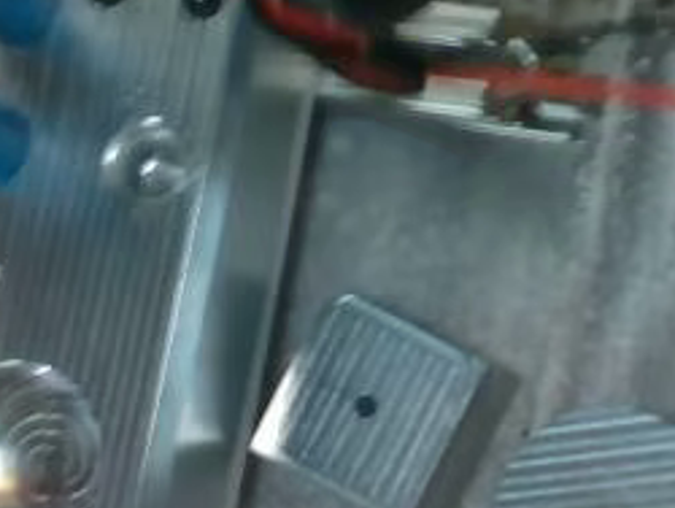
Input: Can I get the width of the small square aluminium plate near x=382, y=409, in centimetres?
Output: 4.4 cm
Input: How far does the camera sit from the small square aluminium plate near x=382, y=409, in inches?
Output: 13.6 in
